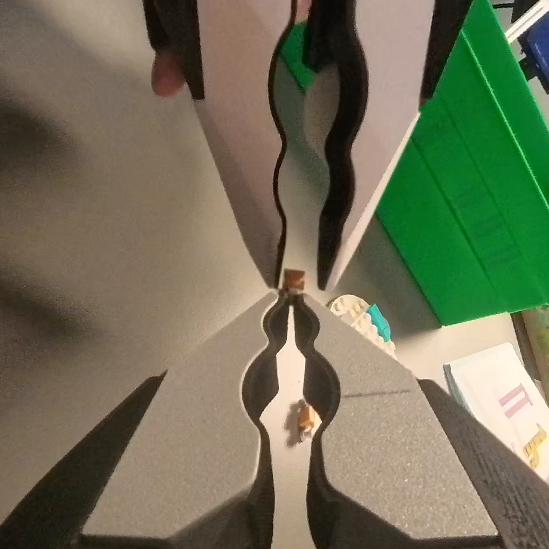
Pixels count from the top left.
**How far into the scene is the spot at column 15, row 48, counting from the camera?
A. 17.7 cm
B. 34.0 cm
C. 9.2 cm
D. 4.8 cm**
A.

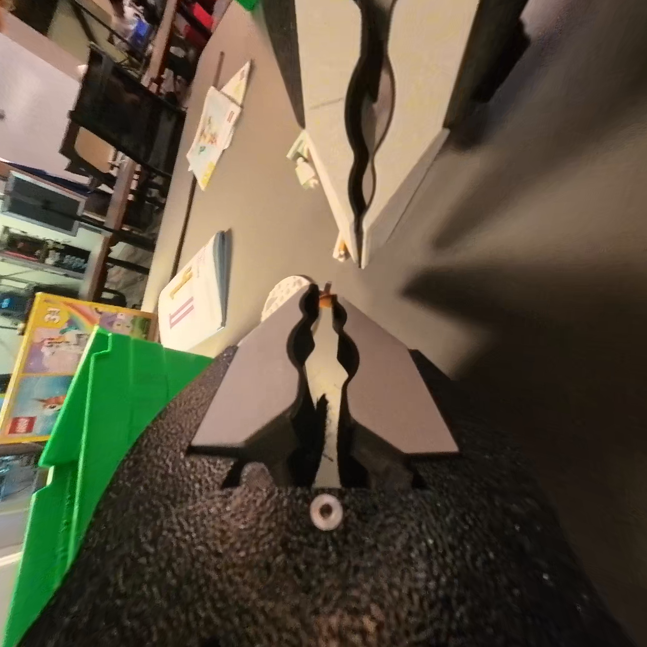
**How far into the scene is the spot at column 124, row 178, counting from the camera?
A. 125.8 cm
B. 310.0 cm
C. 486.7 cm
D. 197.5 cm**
D.

